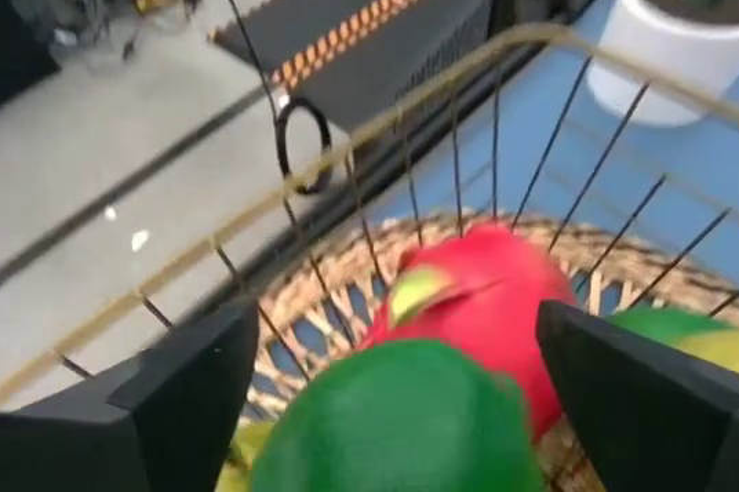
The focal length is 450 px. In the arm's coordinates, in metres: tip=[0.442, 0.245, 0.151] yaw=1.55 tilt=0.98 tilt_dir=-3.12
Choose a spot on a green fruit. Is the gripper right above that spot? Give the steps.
Green fruit: pixel (395, 408)
Spot straight below the gripper: (396, 352)
Offset right in the picture ≈ -0.002 m
Offset up in the picture ≈ -0.016 m
Picture right, in the arm's axes = (cos(yaw), sin(yaw)) = (cos(1.55), sin(1.55)) = (0.021, 1.000)
Picture up, in the arm's axes = (-sin(yaw), cos(yaw)) = (-1.000, 0.021)
Move = offset right × picture right + offset up × picture up = -0.002 × (0.021, 1.000) + (-0.016) × (-1.000, 0.021) = (0.016, -0.002) m
Goal = tip + move = (0.442, 0.245) + (0.016, -0.002) = (0.458, 0.243) m
Length of the move = √(0.016² + (-0.002)²) = 0.016 m
Lined up (within 0.02 m)? 0.016 < 0.02, so yes
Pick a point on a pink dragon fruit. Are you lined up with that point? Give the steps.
Pink dragon fruit: pixel (483, 294)
Spot straight below the gripper: (396, 352)
Offset right in the picture ≈ 0.033 m
Offset up in the picture ≈ 0.033 m
Picture right, in the arm's axes = (cos(yaw), sin(yaw)) = (cos(1.55), sin(1.55)) = (0.021, 1.000)
Picture up, in the arm's axes = (-sin(yaw), cos(yaw)) = (-1.000, 0.021)
Move = offset right × picture right + offset up × picture up = 0.033 × (0.021, 1.000) + 0.033 × (-1.000, 0.021) = (-0.032, 0.034) m
Goal = tip + move = (0.442, 0.245) + (-0.032, 0.034) = (0.410, 0.279) m
Length of the move = √((-0.032)² + 0.034²) = 0.047 m
Lined up (within 0.02 m)? 0.047 ≥ 0.02, so no
